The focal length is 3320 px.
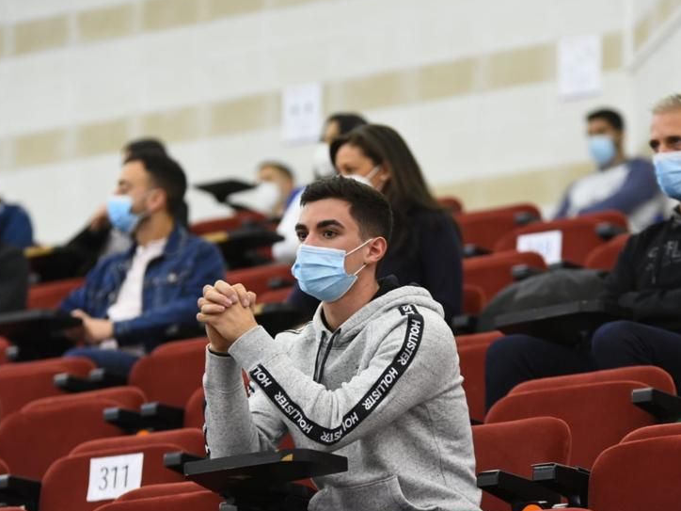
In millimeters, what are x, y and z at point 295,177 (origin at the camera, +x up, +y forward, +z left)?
(379, 16092, 217)

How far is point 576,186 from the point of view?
44.1 feet

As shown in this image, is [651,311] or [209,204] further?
[209,204]

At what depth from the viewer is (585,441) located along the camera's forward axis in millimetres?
6377

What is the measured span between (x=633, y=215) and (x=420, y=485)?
7024 mm

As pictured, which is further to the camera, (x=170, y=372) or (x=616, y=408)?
(x=170, y=372)

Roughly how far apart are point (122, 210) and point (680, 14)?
14.0ft

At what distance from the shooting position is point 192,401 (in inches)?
303

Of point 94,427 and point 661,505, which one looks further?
point 94,427

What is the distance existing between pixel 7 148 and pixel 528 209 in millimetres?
5747

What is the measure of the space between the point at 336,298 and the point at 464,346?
5.54 feet

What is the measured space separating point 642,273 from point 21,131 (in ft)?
32.7

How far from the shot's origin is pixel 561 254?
10.6 m

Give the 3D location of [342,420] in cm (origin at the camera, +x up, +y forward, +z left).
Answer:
(-27, 547, 0)

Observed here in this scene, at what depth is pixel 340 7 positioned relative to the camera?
1621 centimetres

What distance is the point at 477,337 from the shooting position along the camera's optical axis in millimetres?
7681

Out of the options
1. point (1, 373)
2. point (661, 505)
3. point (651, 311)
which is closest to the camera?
point (661, 505)

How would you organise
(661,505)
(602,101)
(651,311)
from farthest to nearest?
1. (602,101)
2. (651,311)
3. (661,505)

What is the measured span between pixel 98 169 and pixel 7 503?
983cm

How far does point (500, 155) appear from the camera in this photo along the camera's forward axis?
15196 mm

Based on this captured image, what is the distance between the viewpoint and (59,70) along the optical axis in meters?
17.4

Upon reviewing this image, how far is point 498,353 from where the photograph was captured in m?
7.32

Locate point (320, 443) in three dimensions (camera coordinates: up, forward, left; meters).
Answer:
(-0.31, 5.51, 0.03)
